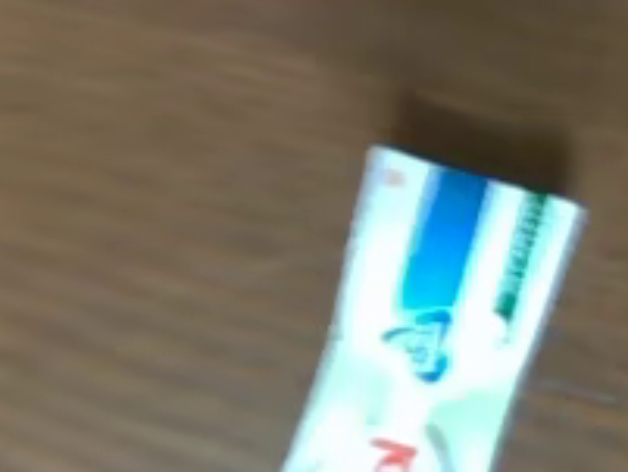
<question>the spot at pixel (492, 207) or the spot at pixel (295, 110) nearer to camera</question>
<answer>Out of the spot at pixel (492, 207) and the spot at pixel (295, 110), closest to the camera is the spot at pixel (492, 207).</answer>
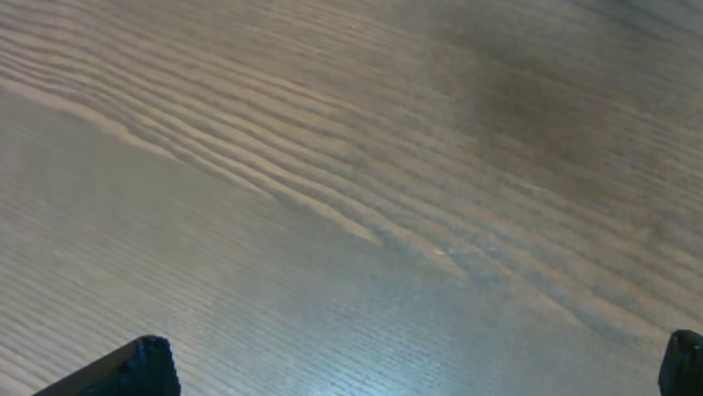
<question>the spot at pixel (115, 363) or the spot at pixel (14, 5) nearer to camera</question>
<answer>Out of the spot at pixel (115, 363) and the spot at pixel (14, 5), closest to the camera is the spot at pixel (115, 363).</answer>
